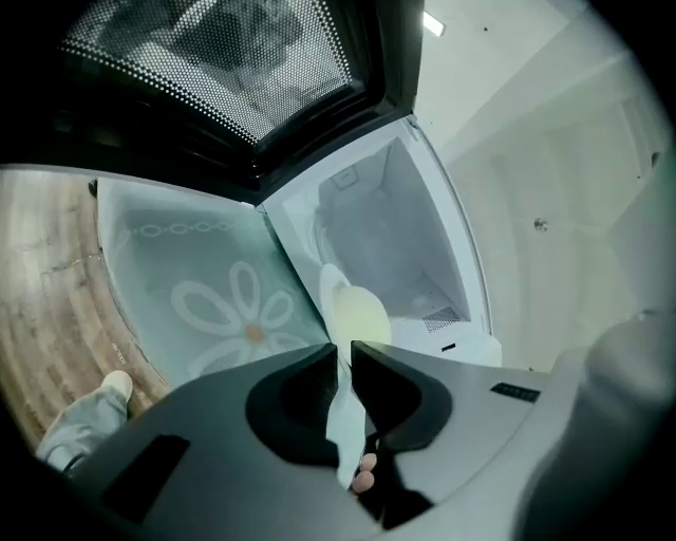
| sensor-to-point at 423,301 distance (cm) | 31 |
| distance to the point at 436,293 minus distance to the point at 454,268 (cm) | 12 |
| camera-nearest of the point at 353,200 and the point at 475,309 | point at 475,309 |
